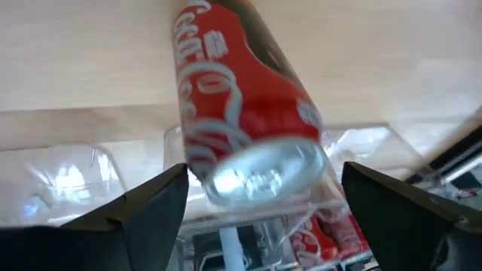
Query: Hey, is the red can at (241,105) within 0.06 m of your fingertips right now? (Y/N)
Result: Y
